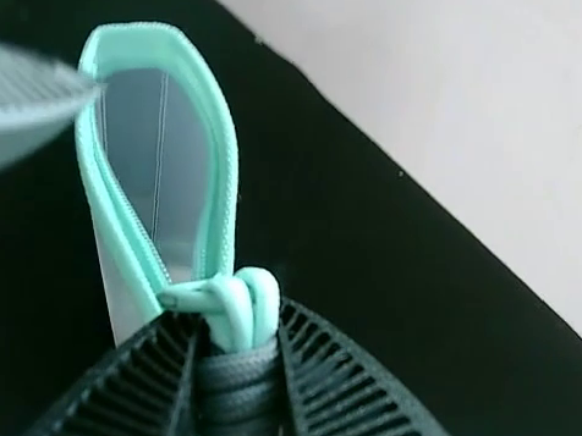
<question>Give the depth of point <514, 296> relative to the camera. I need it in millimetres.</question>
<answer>488 mm</answer>
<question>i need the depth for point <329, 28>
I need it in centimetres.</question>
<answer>49.5 cm</answer>
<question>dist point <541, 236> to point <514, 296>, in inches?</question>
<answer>2.2 in</answer>
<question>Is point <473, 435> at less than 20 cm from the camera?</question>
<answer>No</answer>
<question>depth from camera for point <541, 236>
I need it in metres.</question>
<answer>0.481 m</answer>
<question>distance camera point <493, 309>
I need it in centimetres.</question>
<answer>47.5 cm</answer>
